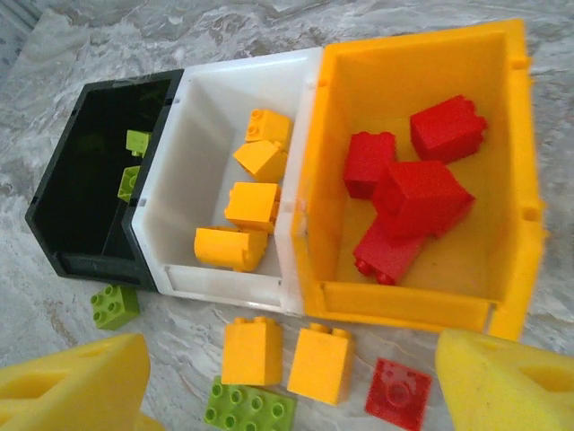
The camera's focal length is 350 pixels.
Prompt: If I widen the canvas only on the side opposite where the lone green brick at 114,305 lies relative to the gripper, do I extend the left or right edge?
Response: Right.

Prompt: Sweeping your eyes across from the left edge, would the red plate at 397,392 be seen before or after the midpoint?
Response: After.

